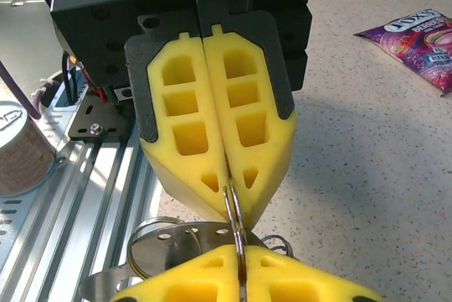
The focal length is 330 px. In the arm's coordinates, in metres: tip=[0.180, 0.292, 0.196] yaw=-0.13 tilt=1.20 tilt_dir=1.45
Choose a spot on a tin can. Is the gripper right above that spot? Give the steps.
Tin can: at (7, 147)
Going straight down, the gripper lands: below the picture
Gap right in the picture ≈ -0.211 m
Gap up in the picture ≈ 0.154 m
Picture right, in the arm's axes = (cos(yaw), sin(yaw)) = (cos(-0.13), sin(-0.13)) = (0.992, -0.130)
Picture up, in the arm's axes = (-sin(yaw), cos(yaw)) = (0.130, 0.992)
Move = gap right * picture right + gap up * picture up = -0.211 * (0.992, -0.130) + 0.154 * (0.130, 0.992) = (-0.189, 0.180) m
New position = tip + move = (0.180, 0.292) + (-0.189, 0.180) = (-0.009, 0.472) m
Length of the move = sqrt((-0.189)^2 + 0.180^2) = 0.261 m
Lined up (within 0.02 m)? 0.261 >= 0.02, so no
